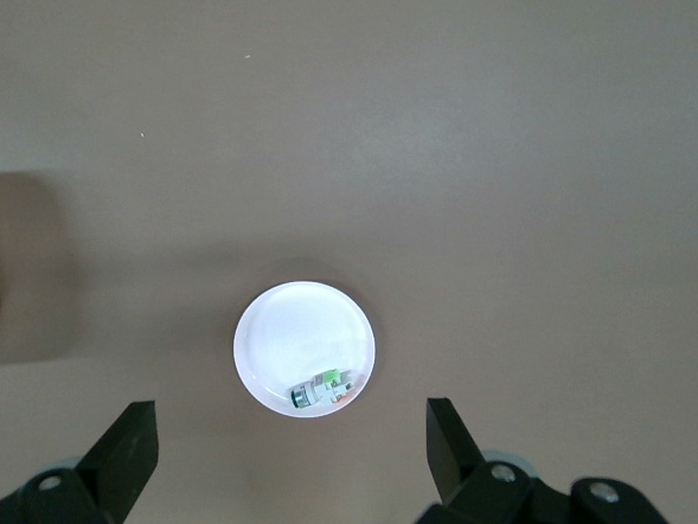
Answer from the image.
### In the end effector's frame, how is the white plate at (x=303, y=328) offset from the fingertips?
Left 8 millimeters, down 105 millimeters, forward 427 millimeters.

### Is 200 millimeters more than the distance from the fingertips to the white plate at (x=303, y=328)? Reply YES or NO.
NO.

